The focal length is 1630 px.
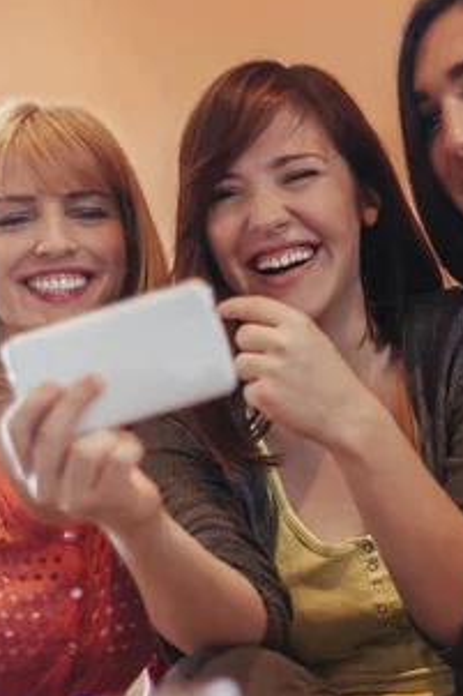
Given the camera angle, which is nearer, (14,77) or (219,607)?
(219,607)

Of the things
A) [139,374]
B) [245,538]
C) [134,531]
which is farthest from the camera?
[245,538]

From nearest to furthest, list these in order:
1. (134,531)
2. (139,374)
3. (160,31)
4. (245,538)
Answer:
(139,374) < (134,531) < (245,538) < (160,31)

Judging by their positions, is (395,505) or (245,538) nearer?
(395,505)

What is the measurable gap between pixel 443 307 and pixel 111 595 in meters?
0.42

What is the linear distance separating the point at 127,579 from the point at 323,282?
343mm

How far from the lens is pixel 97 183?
5.54 ft

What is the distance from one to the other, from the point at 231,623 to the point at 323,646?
16 centimetres

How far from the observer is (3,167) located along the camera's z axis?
5.49 ft

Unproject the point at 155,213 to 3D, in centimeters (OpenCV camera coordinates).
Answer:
(-14, -25, 299)

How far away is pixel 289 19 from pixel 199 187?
1432mm

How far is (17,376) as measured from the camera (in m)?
0.88

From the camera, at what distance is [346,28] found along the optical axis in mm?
2805

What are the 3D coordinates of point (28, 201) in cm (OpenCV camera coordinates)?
(-21, -15, 167)

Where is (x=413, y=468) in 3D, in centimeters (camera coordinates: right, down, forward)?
(14, 9, 125)

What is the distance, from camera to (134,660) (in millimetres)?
1586

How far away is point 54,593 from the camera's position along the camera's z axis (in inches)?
61.0

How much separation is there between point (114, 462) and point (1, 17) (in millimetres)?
2553

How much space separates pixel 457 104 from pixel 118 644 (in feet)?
1.96

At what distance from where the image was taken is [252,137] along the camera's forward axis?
153 cm

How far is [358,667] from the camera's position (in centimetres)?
145

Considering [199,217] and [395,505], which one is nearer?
[395,505]

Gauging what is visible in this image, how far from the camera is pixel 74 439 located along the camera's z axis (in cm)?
98
